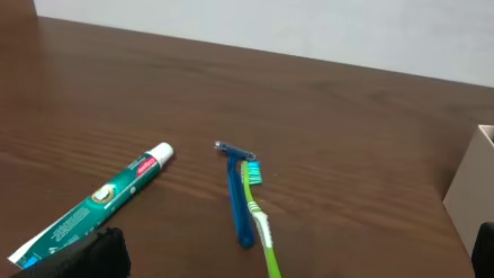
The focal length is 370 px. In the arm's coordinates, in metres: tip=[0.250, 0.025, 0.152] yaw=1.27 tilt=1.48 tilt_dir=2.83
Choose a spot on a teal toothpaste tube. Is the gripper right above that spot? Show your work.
Teal toothpaste tube: at (88, 215)
Spot straight below the gripper: below the image
Gap right in the image ≈ -0.140 m
Gap up in the image ≈ 0.135 m
Image right, in the arm's axes = (cos(yaw), sin(yaw)) = (cos(1.27), sin(1.27)) = (0.296, 0.955)
Image up, in the arm's axes = (-sin(yaw), cos(yaw)) = (-0.955, 0.296)
Move = gap right × image right + gap up × image up = -0.140 × (0.296, 0.955) + 0.135 × (-0.955, 0.296) = (-0.170, -0.094) m
Target = tip + move = (0.250, 0.025) + (-0.170, -0.094) = (0.080, -0.069) m
Length of the move = √((-0.170)² + (-0.094)²) = 0.194 m
Lined up (within 0.02 m)? 0.194 ≥ 0.02, so no
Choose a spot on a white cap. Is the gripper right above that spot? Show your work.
White cap: at (162, 151)
Spot straight below the gripper: below the image
Gap right in the image ≈ -0.106 m
Gap up in the image ≈ 0.213 m
Image right, in the arm's axes = (cos(yaw), sin(yaw)) = (cos(1.27), sin(1.27)) = (0.296, 0.955)
Image up, in the arm's axes = (-sin(yaw), cos(yaw)) = (-0.955, 0.296)
Move = gap right × image right + gap up × image up = -0.106 × (0.296, 0.955) + 0.213 × (-0.955, 0.296) = (-0.235, -0.038) m
Target = tip + move = (0.250, 0.025) + (-0.235, -0.038) = (0.015, -0.013) m
Length of the move = √((-0.235)² + (-0.038)²) = 0.238 m
Lined up (within 0.02 m)? 0.238 ≥ 0.02, so no
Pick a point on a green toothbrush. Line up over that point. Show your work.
Green toothbrush: at (250, 166)
Spot straight below the gripper: below the image
Gap right in the image ≈ -0.022 m
Gap up in the image ≈ 0.215 m
Image right, in the arm's axes = (cos(yaw), sin(yaw)) = (cos(1.27), sin(1.27)) = (0.296, 0.955)
Image up, in the arm's axes = (-sin(yaw), cos(yaw)) = (-0.955, 0.296)
Move = gap right × image right + gap up × image up = -0.022 × (0.296, 0.955) + 0.215 × (-0.955, 0.296) = (-0.212, 0.043) m
Target = tip + move = (0.250, 0.025) + (-0.212, 0.043) = (0.038, 0.068) m
Length of the move = √((-0.212)² + 0.043²) = 0.216 m
Lined up before moving (within 0.02 m)? 0.216 ≥ 0.02, so no
